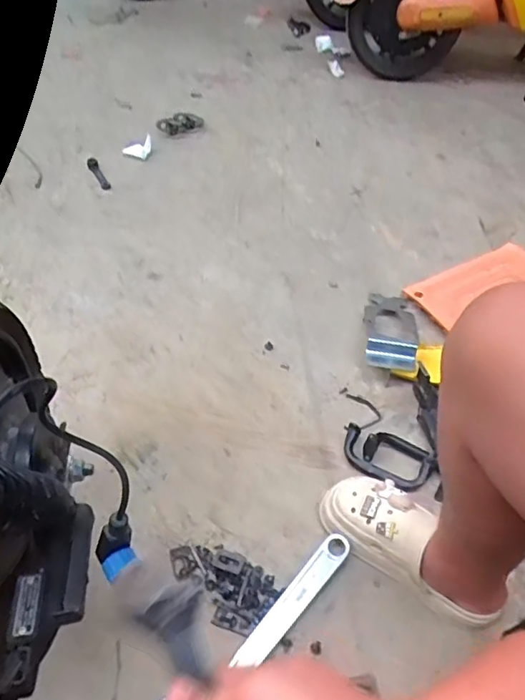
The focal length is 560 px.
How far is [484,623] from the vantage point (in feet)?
2.438

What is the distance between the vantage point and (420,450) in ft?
3.025

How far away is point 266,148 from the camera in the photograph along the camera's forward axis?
1485mm

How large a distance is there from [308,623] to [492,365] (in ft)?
1.663

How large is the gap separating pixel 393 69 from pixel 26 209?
4.056ft

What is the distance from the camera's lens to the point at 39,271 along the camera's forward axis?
1181 mm

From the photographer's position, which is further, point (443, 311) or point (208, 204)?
point (208, 204)

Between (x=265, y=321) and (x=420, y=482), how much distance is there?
42.1 centimetres

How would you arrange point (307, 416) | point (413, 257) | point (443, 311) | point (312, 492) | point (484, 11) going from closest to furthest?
point (312, 492) < point (307, 416) < point (443, 311) < point (413, 257) < point (484, 11)

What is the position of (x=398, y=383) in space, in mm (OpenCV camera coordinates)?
(249, 61, 1021)

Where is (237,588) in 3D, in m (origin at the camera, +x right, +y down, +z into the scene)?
(-0.035, 0.327, 0.767)

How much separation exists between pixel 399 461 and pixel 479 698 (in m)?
0.723

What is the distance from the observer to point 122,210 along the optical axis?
51.64 inches

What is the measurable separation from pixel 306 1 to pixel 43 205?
4.392 ft

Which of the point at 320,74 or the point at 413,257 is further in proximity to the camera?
the point at 320,74

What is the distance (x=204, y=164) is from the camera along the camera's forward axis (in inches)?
57.84

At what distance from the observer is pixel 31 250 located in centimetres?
121.2

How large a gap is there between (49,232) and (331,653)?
1.010m

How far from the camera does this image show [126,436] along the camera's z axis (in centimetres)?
93.8

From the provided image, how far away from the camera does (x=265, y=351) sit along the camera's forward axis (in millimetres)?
1049

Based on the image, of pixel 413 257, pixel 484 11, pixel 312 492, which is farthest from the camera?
pixel 484 11

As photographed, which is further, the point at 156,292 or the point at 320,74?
the point at 320,74

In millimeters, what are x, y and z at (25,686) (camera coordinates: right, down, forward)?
(-181, 257, 427)
